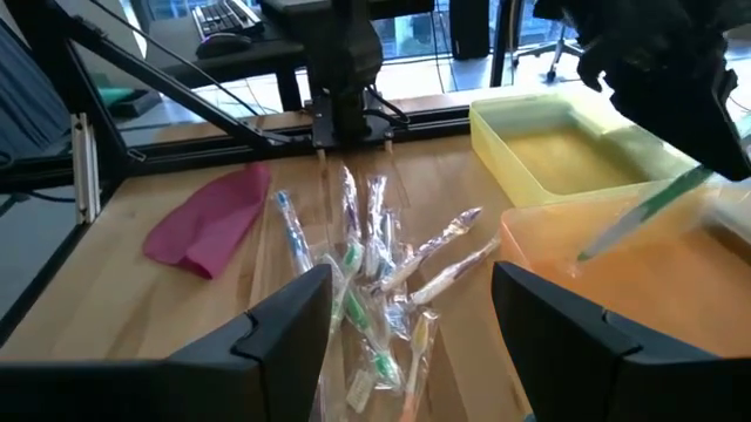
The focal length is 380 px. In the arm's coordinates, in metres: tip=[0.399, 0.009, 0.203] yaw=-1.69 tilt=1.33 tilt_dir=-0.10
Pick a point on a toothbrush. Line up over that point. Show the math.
Toothbrush: at (420, 334)
Going straight down, the gripper lands: below the picture
Error right in the picture ≈ 0.002 m
Error up in the picture ≈ 0.121 m
Picture right, in the arm's axes = (cos(yaw), sin(yaw)) = (cos(-1.69), sin(-1.69)) = (-0.119, -0.993)
Picture up, in the arm's axes = (-sin(yaw), cos(yaw)) = (0.993, -0.119)
Move = error right · picture right + error up · picture up = 0.002 · (-0.119, -0.993) + 0.121 · (0.993, -0.119) = (0.120, -0.016) m
New position = tip + move = (0.399, 0.009) + (0.120, -0.016) = (0.519, -0.007) m
Distance to move = √(0.120² + (-0.016)²) = 0.121 m
Lined up before the move (within 0.02 m)? 0.121 ≥ 0.02, so no
